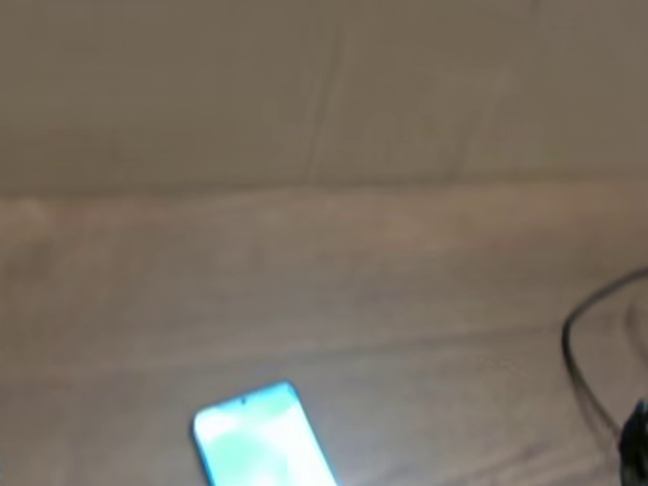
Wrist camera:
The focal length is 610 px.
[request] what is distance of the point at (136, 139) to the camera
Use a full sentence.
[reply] The range from the camera to the point at (136, 139) is 18.1 in.
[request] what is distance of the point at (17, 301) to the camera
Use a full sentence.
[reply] The range from the camera to the point at (17, 301) is 17.0 in.
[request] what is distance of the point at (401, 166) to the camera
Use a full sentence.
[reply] The range from the camera to the point at (401, 166) is 22.1 in.
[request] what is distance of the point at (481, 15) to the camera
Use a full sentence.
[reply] The range from the camera to the point at (481, 15) is 17.4 in.
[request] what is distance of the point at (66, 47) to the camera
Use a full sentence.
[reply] The range from the camera to the point at (66, 47) is 15.1 in.
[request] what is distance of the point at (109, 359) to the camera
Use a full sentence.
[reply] The range from the camera to the point at (109, 359) is 16.6 in.
